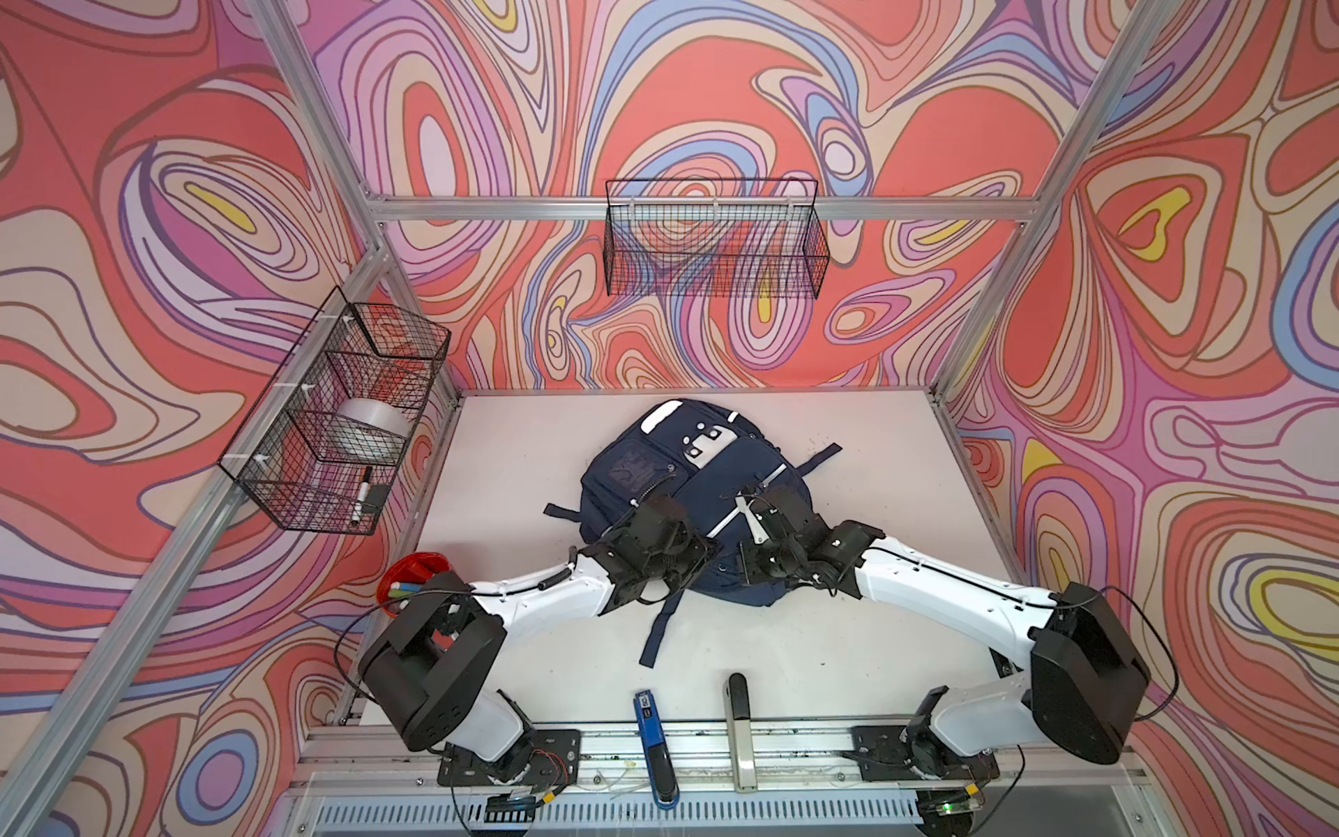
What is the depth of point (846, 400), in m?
1.290
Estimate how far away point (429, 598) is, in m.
0.464
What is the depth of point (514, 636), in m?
0.501
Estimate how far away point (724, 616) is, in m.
0.892
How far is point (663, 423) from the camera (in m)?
1.061
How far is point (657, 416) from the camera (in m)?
1.077
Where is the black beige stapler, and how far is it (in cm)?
(736, 687), 76.2 cm
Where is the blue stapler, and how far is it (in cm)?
(648, 722), 74.0 cm
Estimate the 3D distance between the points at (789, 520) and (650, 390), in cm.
70.2
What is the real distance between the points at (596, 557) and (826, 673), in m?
0.461
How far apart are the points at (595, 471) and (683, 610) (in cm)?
30.8
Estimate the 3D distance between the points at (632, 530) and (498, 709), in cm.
25.8
